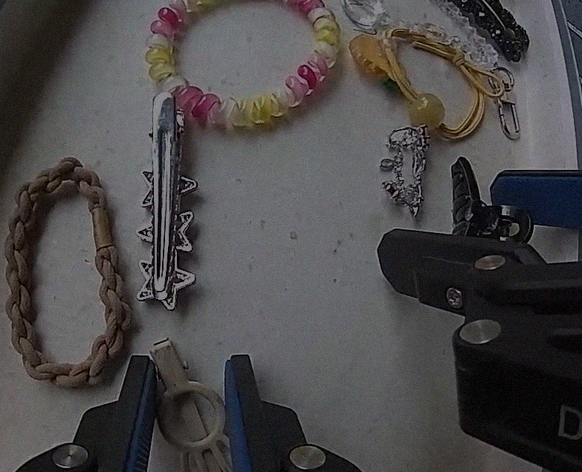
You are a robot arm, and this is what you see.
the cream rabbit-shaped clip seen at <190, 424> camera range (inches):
4.8
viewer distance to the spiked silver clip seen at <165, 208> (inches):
5.1
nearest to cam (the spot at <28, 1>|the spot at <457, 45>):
spot at <28, 1>
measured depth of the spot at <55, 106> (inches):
5.4
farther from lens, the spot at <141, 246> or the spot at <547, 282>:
spot at <141, 246>
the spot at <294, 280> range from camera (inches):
5.5
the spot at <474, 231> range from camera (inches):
5.7
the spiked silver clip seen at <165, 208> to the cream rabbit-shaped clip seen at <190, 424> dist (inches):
2.5
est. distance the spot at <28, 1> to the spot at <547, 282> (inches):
6.7
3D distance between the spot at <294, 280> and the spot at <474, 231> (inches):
2.4
